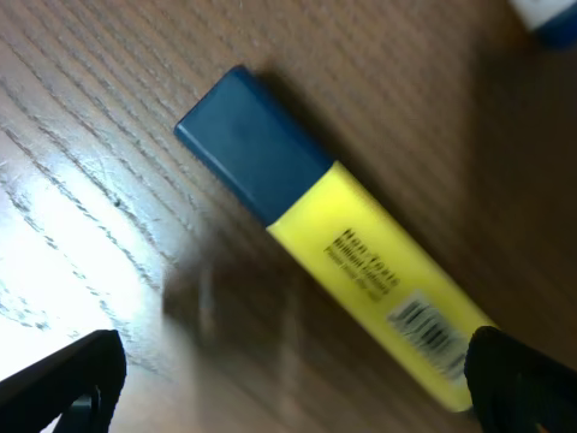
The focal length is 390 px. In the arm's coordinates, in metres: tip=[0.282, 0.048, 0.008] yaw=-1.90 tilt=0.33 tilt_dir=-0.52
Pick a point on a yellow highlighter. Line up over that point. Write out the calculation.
Yellow highlighter: at (296, 187)
Where the gripper would land: (286, 323)
Offset right in the image ≈ 0.001 m
Offset up in the image ≈ 0.040 m
Image right, in the arm's axes = (cos(yaw), sin(yaw)) = (cos(-1.90), sin(-1.90)) = (-0.323, -0.946)
Image up, in the arm's axes = (-sin(yaw), cos(yaw)) = (0.946, -0.323)
Move = offset right · image right + offset up · image up = 0.001 · (-0.323, -0.946) + 0.040 · (0.946, -0.323) = (0.038, -0.014) m
Goal = tip + move = (0.282, 0.048) + (0.038, -0.014) = (0.320, 0.034) m
Length of the move = √(0.038² + (-0.014)²) = 0.040 m
Already lined up (within 0.02 m)? 0.040 ≥ 0.02, so no
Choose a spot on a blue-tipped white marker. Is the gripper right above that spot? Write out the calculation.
Blue-tipped white marker: at (563, 22)
Where the gripper would land: (286, 323)
Offset right in the image ≈ 0.067 m
Offset up in the image ≈ 0.082 m
Image right, in the arm's axes = (cos(yaw), sin(yaw)) = (cos(-1.90), sin(-1.90)) = (-0.323, -0.946)
Image up, in the arm's axes = (-sin(yaw), cos(yaw)) = (0.946, -0.323)
Move = offset right · image right + offset up · image up = 0.067 · (-0.323, -0.946) + 0.082 · (0.946, -0.323) = (0.056, -0.090) m
Goal = tip + move = (0.282, 0.048) + (0.056, -0.090) = (0.338, -0.042) m
Length of the move = √(0.056² + (-0.090)²) = 0.106 m
Lined up (within 0.02 m)? 0.106 ≥ 0.02, so no
